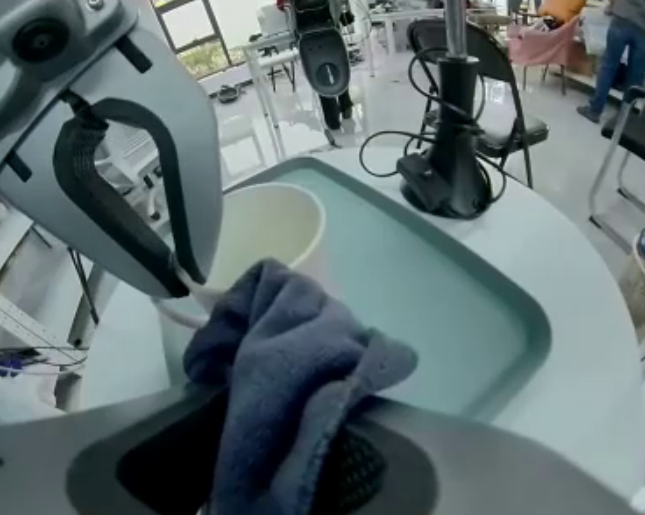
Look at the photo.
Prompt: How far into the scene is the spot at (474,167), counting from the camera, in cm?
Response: about 24.4 centimeters

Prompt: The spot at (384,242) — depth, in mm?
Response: about 248 millimeters

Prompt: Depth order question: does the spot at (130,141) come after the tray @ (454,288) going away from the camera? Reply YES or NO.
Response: YES

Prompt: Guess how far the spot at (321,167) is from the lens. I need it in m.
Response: about 0.334 meters

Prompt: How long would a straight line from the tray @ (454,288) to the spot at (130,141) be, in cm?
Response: about 167.6 centimeters

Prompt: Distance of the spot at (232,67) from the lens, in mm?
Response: about 3293 millimeters

